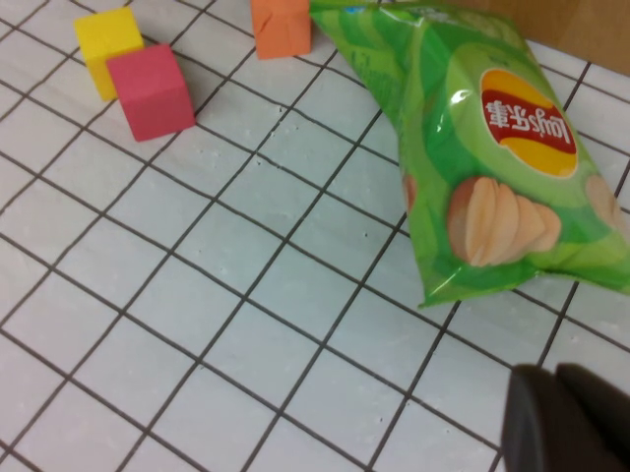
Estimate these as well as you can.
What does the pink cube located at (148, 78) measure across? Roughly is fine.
0.03 metres.
